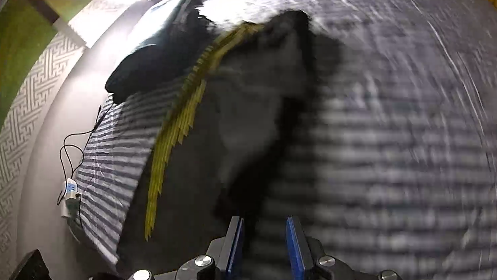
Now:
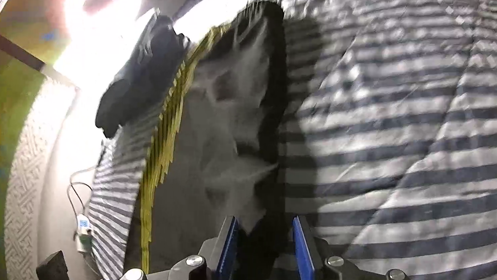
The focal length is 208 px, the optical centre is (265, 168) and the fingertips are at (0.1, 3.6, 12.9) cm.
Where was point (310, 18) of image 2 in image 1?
[339, 38]
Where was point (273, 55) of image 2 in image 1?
[299, 65]
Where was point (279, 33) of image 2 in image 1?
[306, 46]
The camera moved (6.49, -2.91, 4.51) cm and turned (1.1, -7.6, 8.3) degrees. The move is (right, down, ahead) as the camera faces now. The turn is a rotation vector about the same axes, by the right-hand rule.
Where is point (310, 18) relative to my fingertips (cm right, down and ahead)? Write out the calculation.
In image 1: (339, 38)
Lens distortion: too large to triangulate
Depth by eye ≈ 20.6 cm
Right of the camera ≈ 5.7 cm
Down from the camera ≈ -18.8 cm
From the fingertips = (right, down, depth) - fingertips = (5.7, -18.8, 20.6) - (0.1, 3.6, 12.9) = (5.6, -22.4, 7.7) cm
Between the fingers? no
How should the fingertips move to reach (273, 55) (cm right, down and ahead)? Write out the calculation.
In image 1: (299, 65)
Lens distortion: too large to triangulate
Depth by eye ≈ 18.7 cm
Right of the camera ≈ 0.8 cm
Down from the camera ≈ -11.3 cm
From the fingertips = (right, down, depth) - fingertips = (0.8, -11.3, 18.7) - (0.1, 3.6, 12.9) = (0.7, -14.9, 5.8) cm
Between the fingers? no
